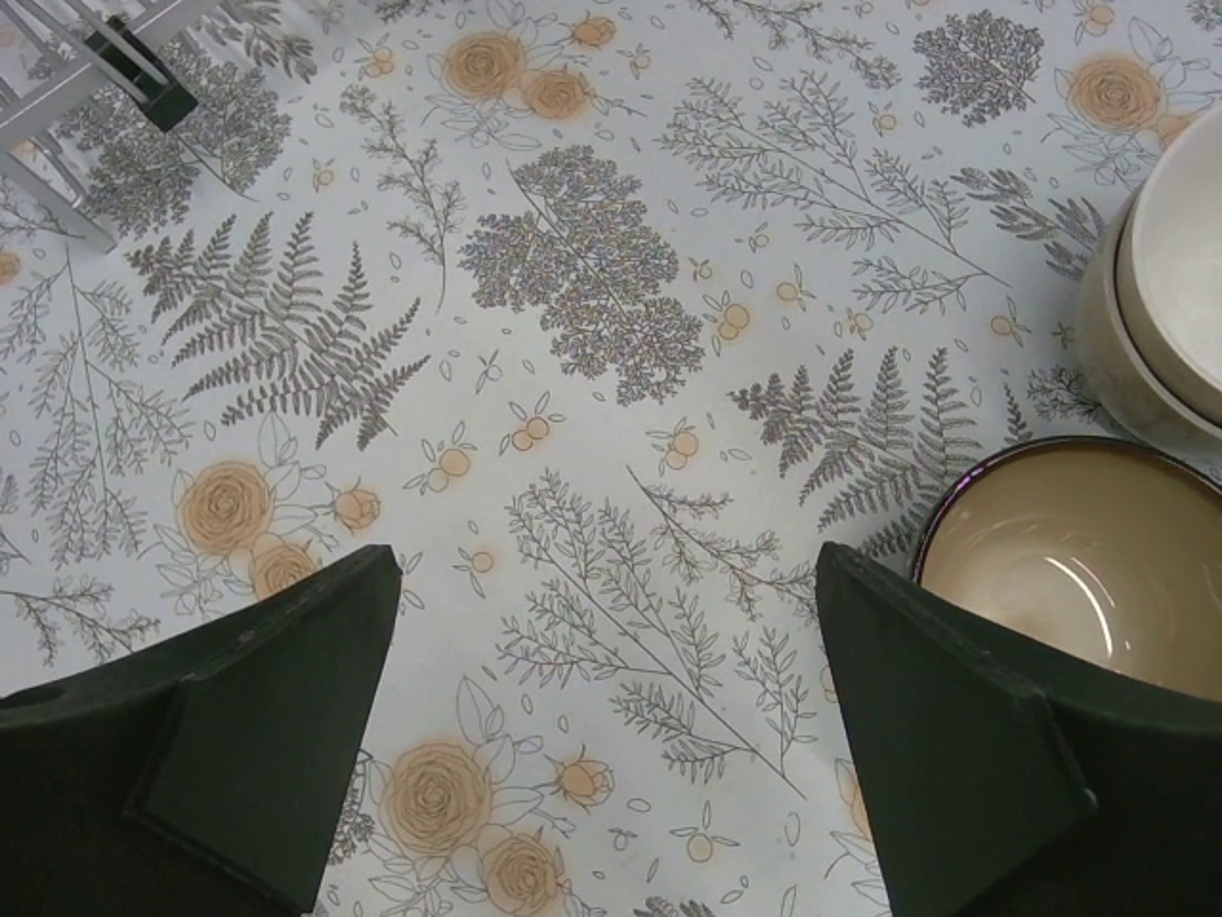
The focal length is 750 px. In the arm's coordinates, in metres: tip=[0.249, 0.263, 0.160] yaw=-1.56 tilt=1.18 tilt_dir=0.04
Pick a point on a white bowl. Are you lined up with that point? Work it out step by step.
White bowl: at (1169, 276)
Going straight down, the gripper lands at: (639, 628)
Error right in the picture ≈ 0.188 m
Error up in the picture ≈ 0.115 m
Picture right, in the arm's axes = (cos(yaw), sin(yaw)) = (cos(-1.56), sin(-1.56)) = (0.011, -1.000)
Picture up, in the arm's axes = (-sin(yaw), cos(yaw)) = (1.000, 0.011)
Move = error right · picture right + error up · picture up = 0.188 · (0.011, -1.000) + 0.115 · (1.000, 0.011) = (0.117, -0.187) m
Goal = tip + move = (0.249, 0.263) + (0.117, -0.187) = (0.366, 0.076) m
Length of the move = √(0.117² + (-0.187)²) = 0.221 m
Lined up (within 0.02 m)? 0.221 ≥ 0.02, so no
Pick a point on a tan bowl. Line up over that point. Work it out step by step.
Tan bowl: at (1079, 543)
Going straight down, the gripper lands at: (639, 628)
Error right in the picture ≈ 0.155 m
Error up in the picture ≈ 0.026 m
Picture right, in the arm's axes = (cos(yaw), sin(yaw)) = (cos(-1.56), sin(-1.56)) = (0.011, -1.000)
Picture up, in the arm's axes = (-sin(yaw), cos(yaw)) = (1.000, 0.011)
Move = error right · picture right + error up · picture up = 0.155 · (0.011, -1.000) + 0.026 · (1.000, 0.011) = (0.028, -0.155) m
Goal = tip + move = (0.249, 0.263) + (0.028, -0.155) = (0.277, 0.108) m
Length of the move = √(0.028² + (-0.155)²) = 0.158 m
Lined up to begin with (within 0.02 m)? 0.158 ≥ 0.02, so no
